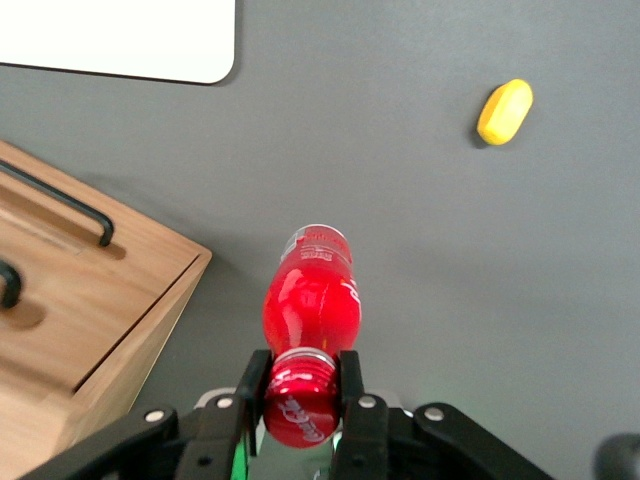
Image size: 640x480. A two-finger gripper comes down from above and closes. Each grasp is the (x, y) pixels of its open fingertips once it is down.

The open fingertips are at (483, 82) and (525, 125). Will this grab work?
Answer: Yes

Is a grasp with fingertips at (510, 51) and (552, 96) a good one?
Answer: No

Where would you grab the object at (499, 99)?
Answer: [[485, 146], [516, 77]]

